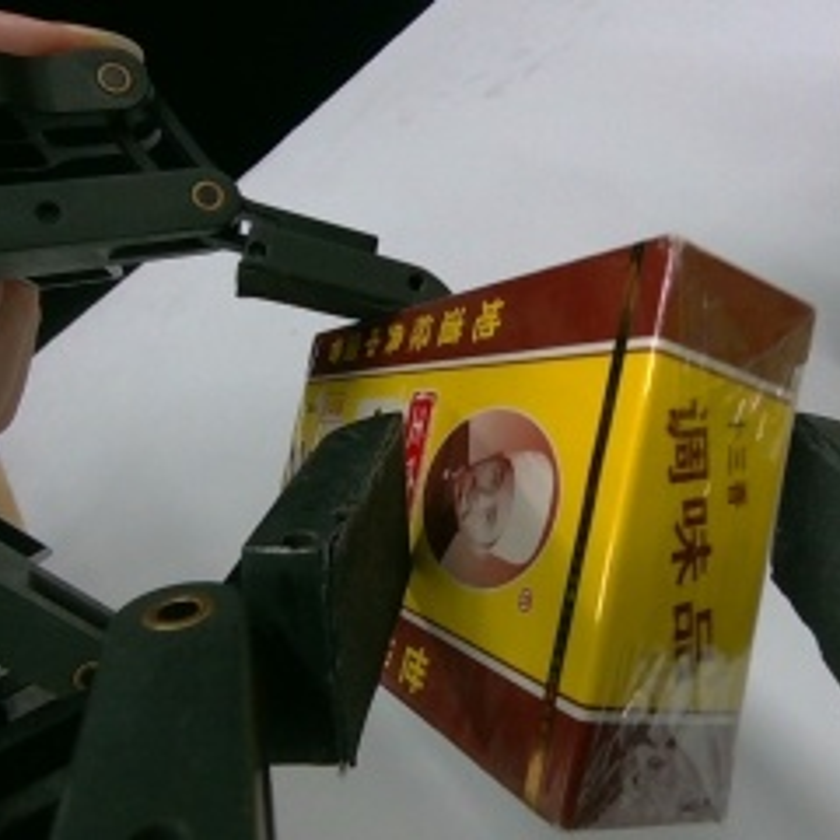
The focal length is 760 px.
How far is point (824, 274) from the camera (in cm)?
25.7
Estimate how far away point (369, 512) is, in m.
0.08
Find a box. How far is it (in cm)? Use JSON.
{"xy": [589, 379], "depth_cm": 8.2}
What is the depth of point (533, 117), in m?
0.37
